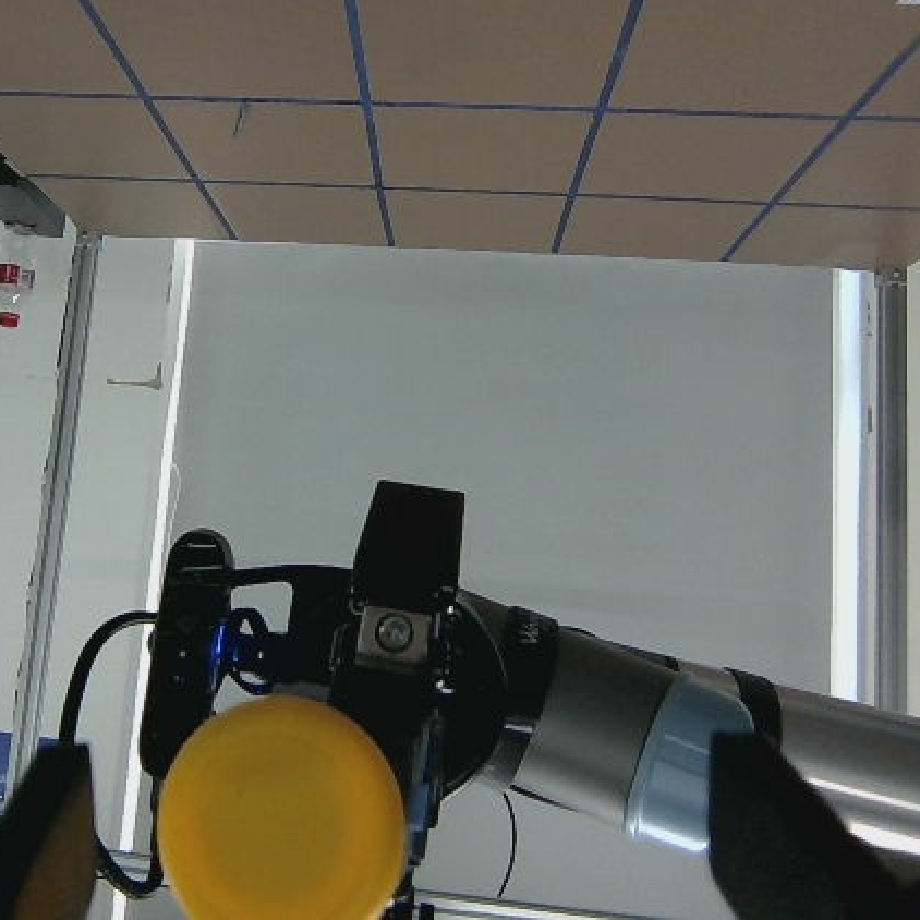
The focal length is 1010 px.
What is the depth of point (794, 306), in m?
2.572
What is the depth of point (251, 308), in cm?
273.4
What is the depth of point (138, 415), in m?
2.704
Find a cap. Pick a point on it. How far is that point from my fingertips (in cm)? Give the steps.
Where the fingertips would meet: pixel (395, 761), depth ≈ 16.0 cm
Cap: pixel (282, 809), depth ≈ 16.5 cm
Forward = object depth − fingertip depth = 16.5 − 16.0 = 0.5 cm
Right of the fingertips ≈ -1.8 cm
Down from the fingertips ≈ 1.0 cm
Straight-line distance = √(forward² + right² + down²) = √(0.5² + (-1.8)² + 1.0²) = 2.1 cm
